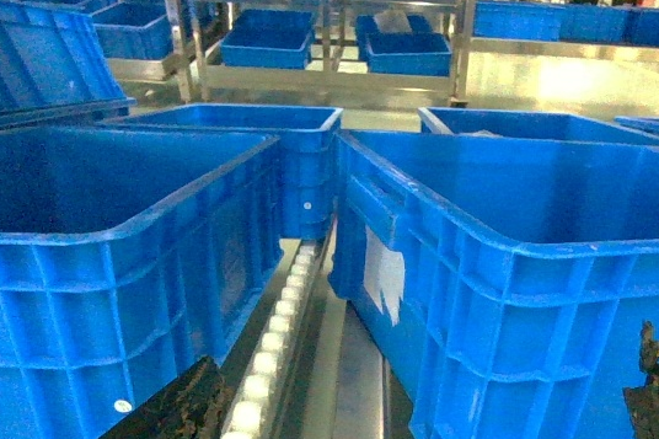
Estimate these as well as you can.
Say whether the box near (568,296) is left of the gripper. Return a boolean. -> False
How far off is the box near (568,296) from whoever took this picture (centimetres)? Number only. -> 24.4
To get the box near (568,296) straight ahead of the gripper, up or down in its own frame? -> down
